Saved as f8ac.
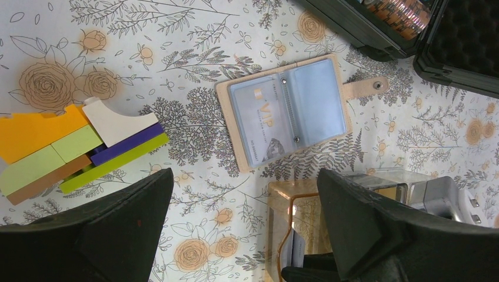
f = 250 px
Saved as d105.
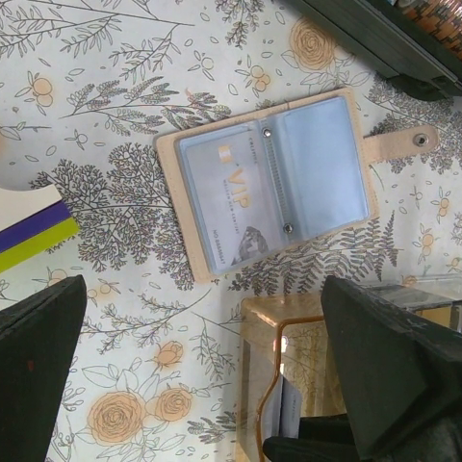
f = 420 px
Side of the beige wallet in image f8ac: right.
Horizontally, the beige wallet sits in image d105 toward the right.
